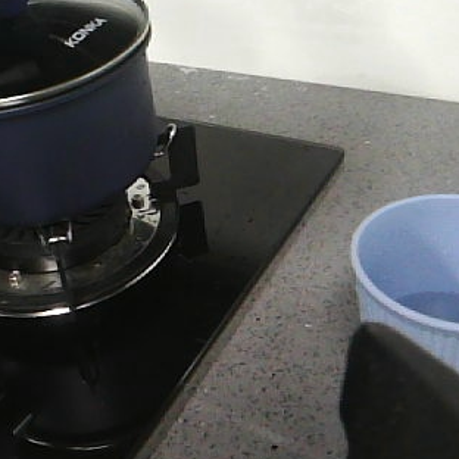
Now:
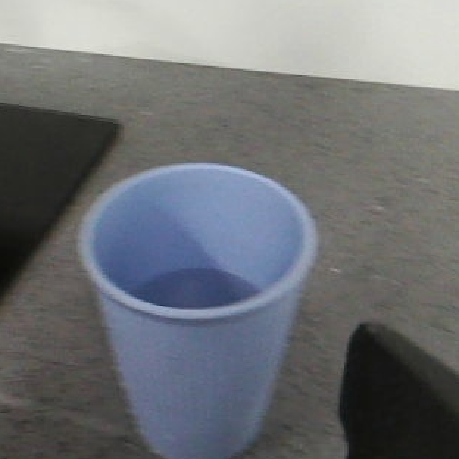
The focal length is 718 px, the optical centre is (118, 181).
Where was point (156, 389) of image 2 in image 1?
hidden
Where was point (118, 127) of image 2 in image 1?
[343, 155]
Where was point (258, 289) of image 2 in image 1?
out of view
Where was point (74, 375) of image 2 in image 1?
[311, 379]
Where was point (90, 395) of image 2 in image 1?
[328, 398]
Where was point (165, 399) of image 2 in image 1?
hidden
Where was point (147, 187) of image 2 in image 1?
[406, 213]
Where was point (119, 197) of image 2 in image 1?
[381, 220]
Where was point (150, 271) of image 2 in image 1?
[400, 290]
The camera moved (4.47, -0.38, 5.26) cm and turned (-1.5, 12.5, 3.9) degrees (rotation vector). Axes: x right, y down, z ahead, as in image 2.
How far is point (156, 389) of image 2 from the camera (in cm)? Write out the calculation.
Same point in image 1: hidden, so can't triangulate
Estimated depth: about 27.0 cm
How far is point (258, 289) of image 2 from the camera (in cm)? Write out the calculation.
Same point in image 1: out of view, so can't triangulate
Estimated depth: about 29.7 cm
